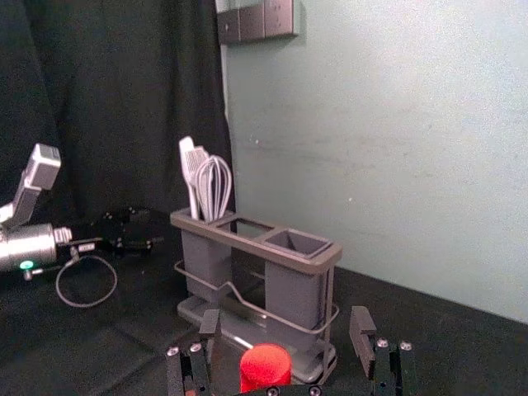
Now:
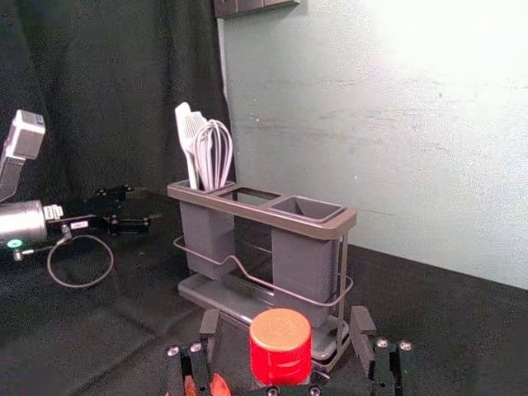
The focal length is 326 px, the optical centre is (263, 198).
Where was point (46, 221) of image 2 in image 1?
[56, 244]
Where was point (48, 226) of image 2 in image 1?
[57, 248]
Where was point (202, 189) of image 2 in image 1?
[202, 219]
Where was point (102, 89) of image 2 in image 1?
[109, 110]
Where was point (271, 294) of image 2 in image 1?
[264, 317]
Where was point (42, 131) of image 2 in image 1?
[58, 164]
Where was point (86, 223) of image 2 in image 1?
[92, 246]
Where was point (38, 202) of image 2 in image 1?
[49, 226]
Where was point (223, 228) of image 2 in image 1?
[221, 255]
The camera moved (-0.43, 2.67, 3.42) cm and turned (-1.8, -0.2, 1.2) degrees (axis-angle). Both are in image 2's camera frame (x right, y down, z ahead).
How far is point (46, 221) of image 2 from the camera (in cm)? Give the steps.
In image 1: (56, 244)
Lens distortion: small
Corrected for the turn = (56, 244) rotated by (1.8, 0.2, -1.2) degrees = (59, 238)
Shift in y = 238 - 221 = 17 px
Pixels from centre = 238 - 198 = 40 px
Depth = (focal length × move down - pixels from centre × move ahead) / shift = (326 × 2.67 - 40 × 3.42) / 17 = (870.42 - 136.8) / 17 = 733.62 / 17 = 43.2 cm
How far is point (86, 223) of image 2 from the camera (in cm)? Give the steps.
In image 1: (92, 246)
Lens distortion: small
Corrected for the turn = (92, 246) rotated by (1.8, 0.2, -1.2) degrees = (95, 239)
Shift in y = 239 - 223 = 16 px
Pixels from centre = 239 - 198 = 41 px
Depth = (focal length × move down - pixels from centre × move ahead) / shift = (326 × 2.67 - 41 × 3.42) / 16 = (870.42 - 140.22) / 16 = 730.2 / 16 = 45.6 cm
